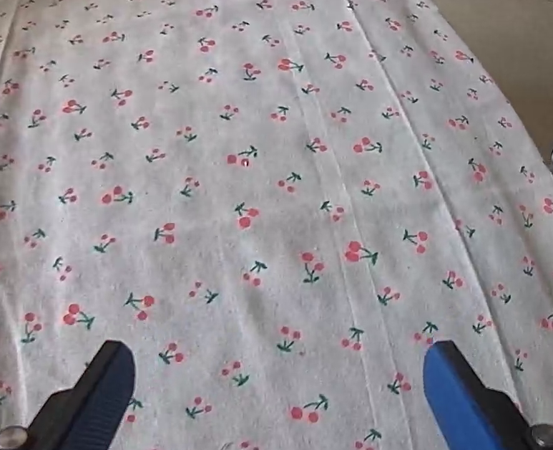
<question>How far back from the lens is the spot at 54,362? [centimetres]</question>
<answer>It's about 19.7 centimetres away.</answer>
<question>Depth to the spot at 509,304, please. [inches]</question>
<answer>The spot at 509,304 sits about 8.9 inches away.</answer>
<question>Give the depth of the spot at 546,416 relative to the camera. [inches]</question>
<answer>About 7.6 inches.</answer>
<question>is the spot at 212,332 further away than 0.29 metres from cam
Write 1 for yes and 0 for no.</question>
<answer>0</answer>
